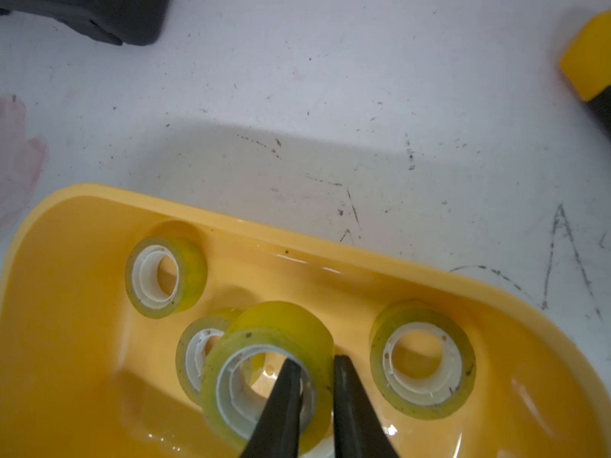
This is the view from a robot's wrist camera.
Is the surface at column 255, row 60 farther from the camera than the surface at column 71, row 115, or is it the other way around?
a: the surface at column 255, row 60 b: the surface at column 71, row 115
b
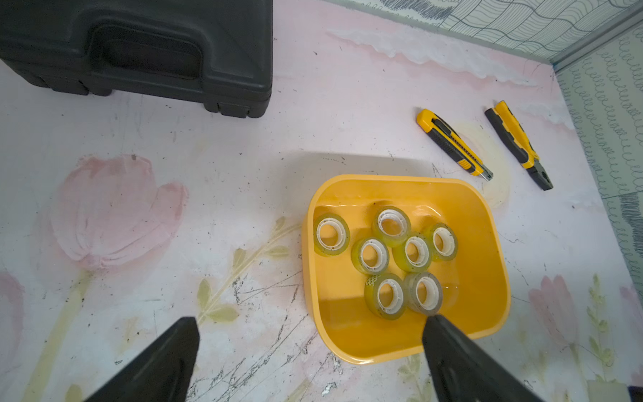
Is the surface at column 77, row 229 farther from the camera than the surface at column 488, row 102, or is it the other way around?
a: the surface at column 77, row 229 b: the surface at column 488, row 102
b
